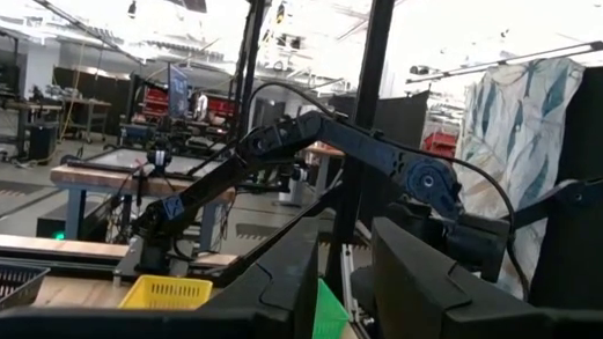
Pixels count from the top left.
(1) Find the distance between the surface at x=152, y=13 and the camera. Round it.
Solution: Looks like 497 cm.
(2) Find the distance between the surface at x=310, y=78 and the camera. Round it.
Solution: Looks like 506 cm.
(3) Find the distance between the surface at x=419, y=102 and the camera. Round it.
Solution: Looks like 322 cm.
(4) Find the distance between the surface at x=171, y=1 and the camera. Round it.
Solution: Looks like 494 cm.
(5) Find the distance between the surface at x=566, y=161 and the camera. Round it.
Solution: Looks like 175 cm.
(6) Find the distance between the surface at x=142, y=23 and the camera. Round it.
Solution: Looks like 500 cm.
